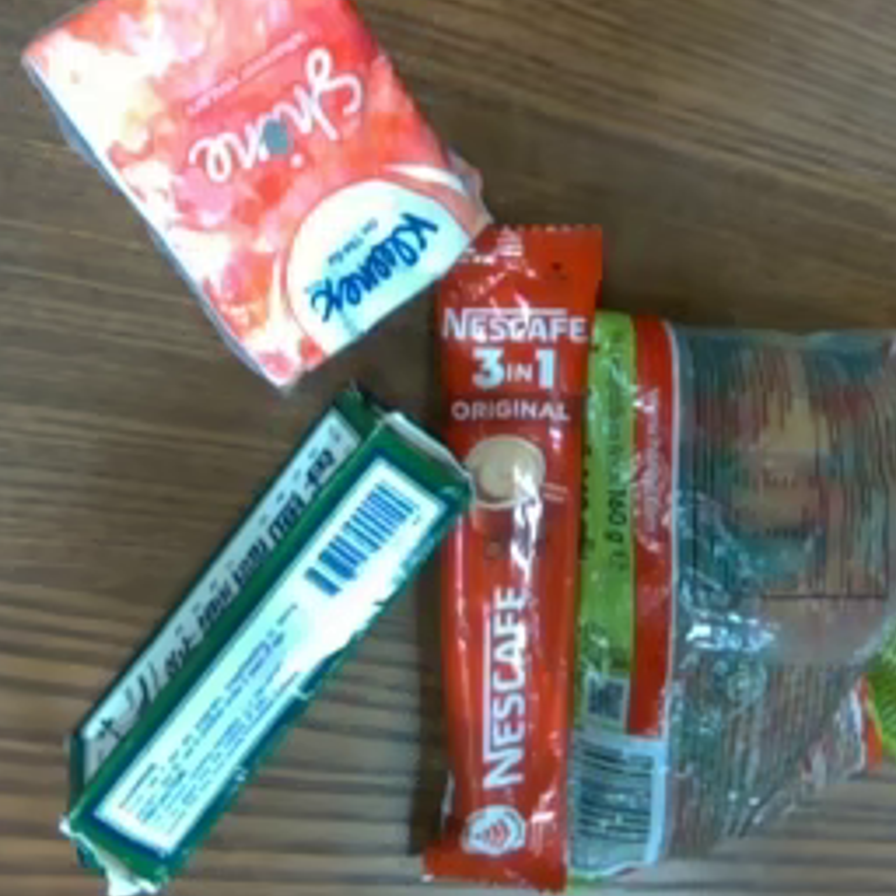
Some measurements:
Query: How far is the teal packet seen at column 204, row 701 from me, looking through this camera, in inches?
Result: 8
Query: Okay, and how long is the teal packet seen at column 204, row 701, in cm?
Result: 10
